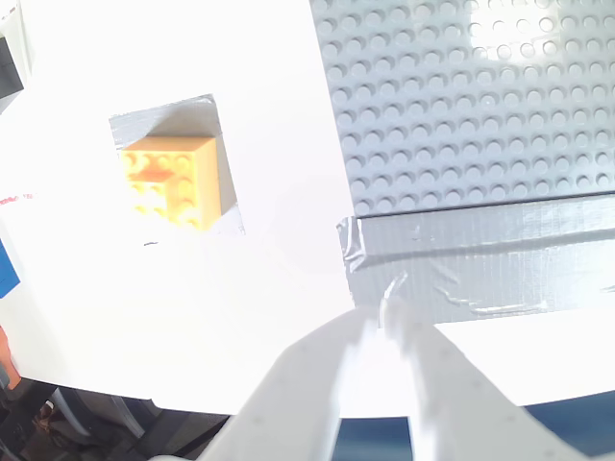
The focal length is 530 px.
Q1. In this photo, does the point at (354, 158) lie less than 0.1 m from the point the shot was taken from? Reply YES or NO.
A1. NO

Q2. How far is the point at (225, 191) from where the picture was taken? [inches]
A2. 8.2

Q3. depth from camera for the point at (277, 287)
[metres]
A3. 0.224

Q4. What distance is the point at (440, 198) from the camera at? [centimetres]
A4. 18.5

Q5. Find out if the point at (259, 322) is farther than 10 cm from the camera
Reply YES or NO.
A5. YES

